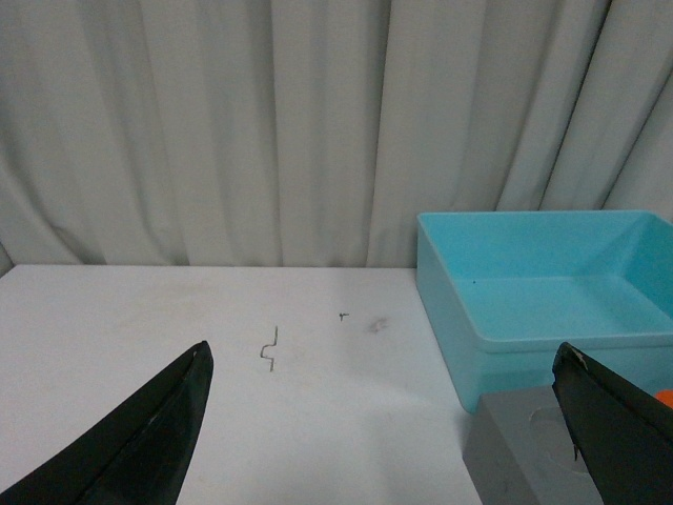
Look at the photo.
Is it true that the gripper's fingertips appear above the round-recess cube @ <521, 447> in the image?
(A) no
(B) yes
(B) yes
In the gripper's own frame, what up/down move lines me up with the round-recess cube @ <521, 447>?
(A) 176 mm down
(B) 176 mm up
(A) 176 mm down
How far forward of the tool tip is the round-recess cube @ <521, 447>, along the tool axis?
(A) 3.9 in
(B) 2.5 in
(A) 3.9 in
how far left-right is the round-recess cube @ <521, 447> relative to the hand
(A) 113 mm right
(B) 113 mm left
(A) 113 mm right
